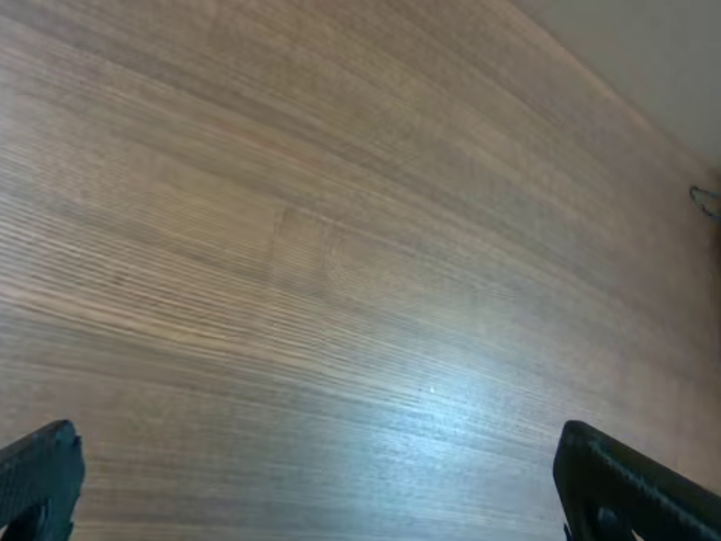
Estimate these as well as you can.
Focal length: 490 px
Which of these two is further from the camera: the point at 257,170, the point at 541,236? The point at 541,236
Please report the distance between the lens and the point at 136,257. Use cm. Around 24.5 centimetres
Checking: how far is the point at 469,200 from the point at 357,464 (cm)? Around 21.5 centimetres
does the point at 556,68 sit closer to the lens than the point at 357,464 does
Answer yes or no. No
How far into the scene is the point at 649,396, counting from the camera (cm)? Around 49.9 centimetres
